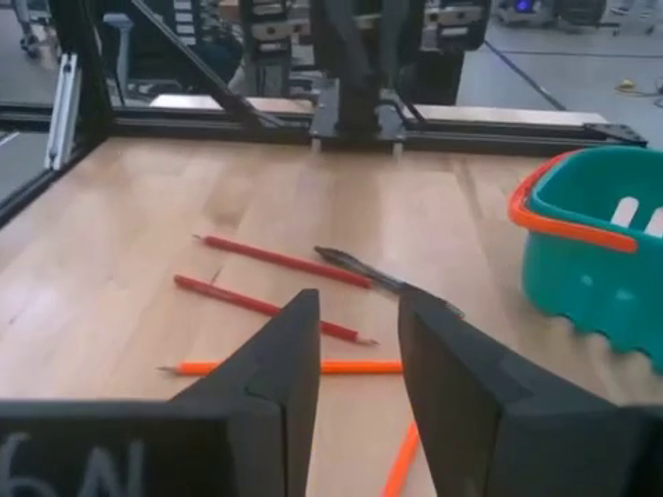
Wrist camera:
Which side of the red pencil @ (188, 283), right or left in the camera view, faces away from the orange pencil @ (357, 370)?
Left
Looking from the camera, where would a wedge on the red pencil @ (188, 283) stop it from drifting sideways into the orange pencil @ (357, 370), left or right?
Right
